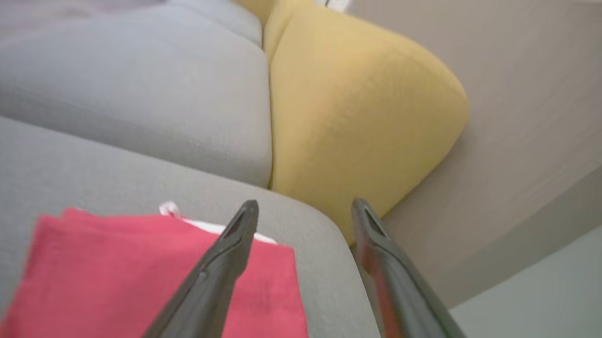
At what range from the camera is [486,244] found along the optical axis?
0.426 metres

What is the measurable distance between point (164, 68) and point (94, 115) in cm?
21.9

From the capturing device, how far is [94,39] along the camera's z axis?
490 millimetres

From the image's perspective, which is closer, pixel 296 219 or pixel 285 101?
pixel 296 219

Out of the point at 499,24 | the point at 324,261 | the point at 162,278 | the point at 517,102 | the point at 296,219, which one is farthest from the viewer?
the point at 499,24

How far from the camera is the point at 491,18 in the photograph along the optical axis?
1.724ft

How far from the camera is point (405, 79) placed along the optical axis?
0.391 metres

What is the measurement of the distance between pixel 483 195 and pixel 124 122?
2.266ft

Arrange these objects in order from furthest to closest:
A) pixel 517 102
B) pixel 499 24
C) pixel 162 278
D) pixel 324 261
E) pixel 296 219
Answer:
pixel 499 24
pixel 517 102
pixel 296 219
pixel 324 261
pixel 162 278

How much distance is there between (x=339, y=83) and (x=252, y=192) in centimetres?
25.8

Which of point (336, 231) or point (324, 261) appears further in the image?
point (336, 231)

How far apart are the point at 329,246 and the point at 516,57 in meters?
0.548

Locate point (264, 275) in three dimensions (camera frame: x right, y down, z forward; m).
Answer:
(-0.035, 0.082, 0.215)

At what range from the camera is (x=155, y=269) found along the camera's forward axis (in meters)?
0.153

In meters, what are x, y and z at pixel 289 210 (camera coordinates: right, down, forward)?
(-0.021, 0.041, 0.409)

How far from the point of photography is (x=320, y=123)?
456mm

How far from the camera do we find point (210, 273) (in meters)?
0.072

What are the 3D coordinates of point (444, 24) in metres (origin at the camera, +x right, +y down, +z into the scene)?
(0.417, -0.476, 0.652)

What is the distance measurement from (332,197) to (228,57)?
659mm

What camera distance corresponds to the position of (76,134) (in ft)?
1.248

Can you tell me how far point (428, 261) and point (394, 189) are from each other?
178mm

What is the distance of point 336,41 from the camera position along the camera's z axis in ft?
1.671

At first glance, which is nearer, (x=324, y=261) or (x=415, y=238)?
(x=324, y=261)
